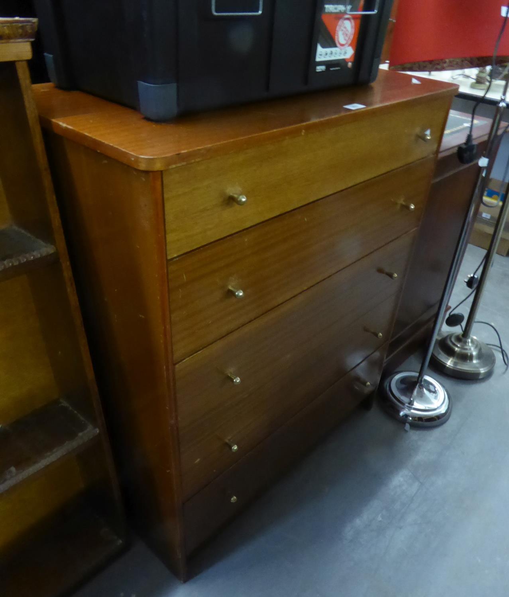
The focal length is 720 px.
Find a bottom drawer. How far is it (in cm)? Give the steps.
Position in the image: (277, 452)
Endpoints: (185, 533), (384, 352)
Size in the image = sqrt((384 - 185)^2 + (533 - 352)^2) = 269 px
True size: about 66.1 cm
Depth = focal length * true size / size in the image = 720 * 66.1 / 269 = 176.9 cm
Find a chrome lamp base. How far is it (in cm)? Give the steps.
Position in the image: (415, 400)
Endpoints: (382, 386), (450, 414)
Size in the image = sqrt((450 - 382)^2 + (414 - 386)^2) = 74 px
True size: about 21.9 cm
Depth = focal length * true size / size in the image = 720 * 21.9 / 74 = 213.1 cm
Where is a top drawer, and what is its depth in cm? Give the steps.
Position in the image: (292, 172)
Endpoints: (167, 217), (447, 110)
Size in the image = sqrt((447 - 167)^2 + (217 - 110)^2) = 300 px
True size: about 54.8 cm
Depth = focal length * true size / size in the image = 720 * 54.8 / 300 = 131.5 cm
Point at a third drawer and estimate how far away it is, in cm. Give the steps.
Position in the image: (283, 363)
Endpoints: (180, 449), (414, 237)
Size in the image = sqrt((414 - 180)^2 + (449 - 237)^2) = 316 px
True size: about 69.0 cm
Depth = focal length * true size / size in the image = 720 * 69.0 / 316 = 157.2 cm
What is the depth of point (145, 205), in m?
1.169
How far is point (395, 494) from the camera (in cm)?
192.3
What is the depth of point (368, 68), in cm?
151.2
